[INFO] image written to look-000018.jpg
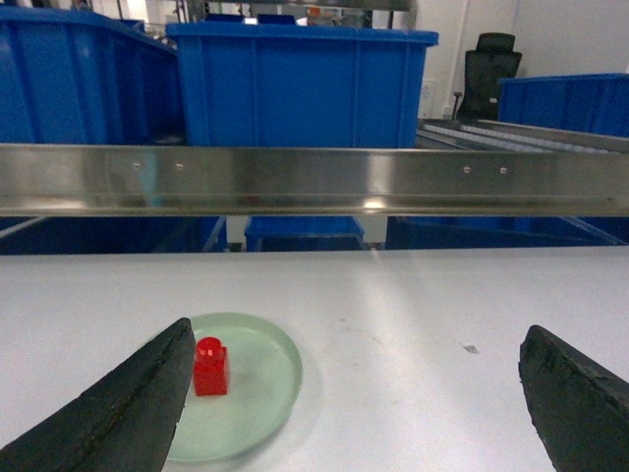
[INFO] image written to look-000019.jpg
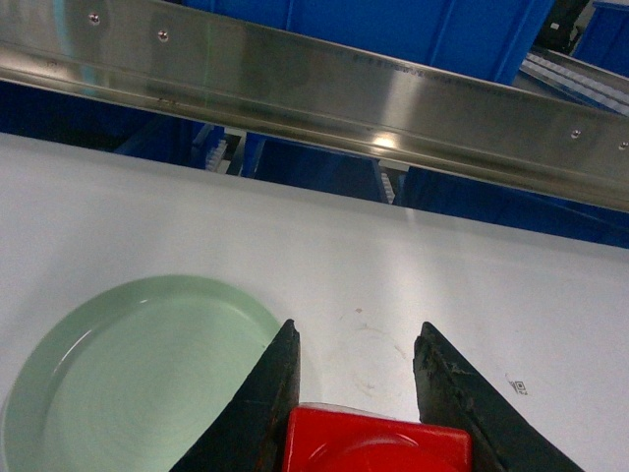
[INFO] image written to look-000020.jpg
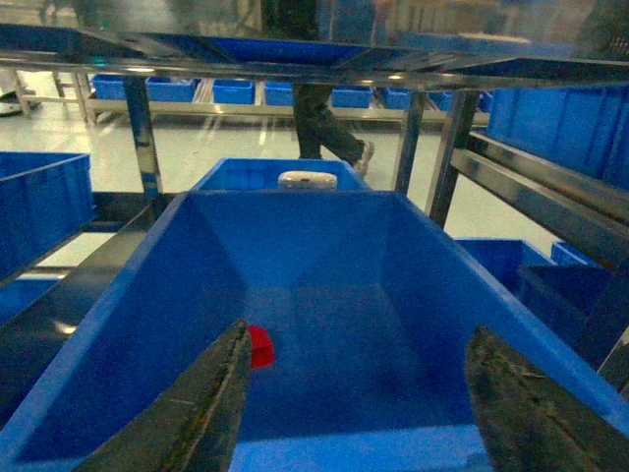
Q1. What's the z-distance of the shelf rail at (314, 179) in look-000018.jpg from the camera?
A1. 21.8in

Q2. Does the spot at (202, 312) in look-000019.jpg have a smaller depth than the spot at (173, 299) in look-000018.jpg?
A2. yes

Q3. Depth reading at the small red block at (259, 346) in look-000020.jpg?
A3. 19.2in

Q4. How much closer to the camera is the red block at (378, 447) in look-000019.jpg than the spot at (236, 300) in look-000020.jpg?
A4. 22.5in

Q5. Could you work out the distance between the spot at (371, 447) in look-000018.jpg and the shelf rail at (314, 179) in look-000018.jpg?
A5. 13.6in

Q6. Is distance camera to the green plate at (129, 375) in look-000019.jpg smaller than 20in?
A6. yes

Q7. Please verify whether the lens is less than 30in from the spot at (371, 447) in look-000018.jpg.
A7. yes

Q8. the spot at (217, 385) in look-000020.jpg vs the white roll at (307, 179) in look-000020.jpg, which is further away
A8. the white roll at (307, 179) in look-000020.jpg

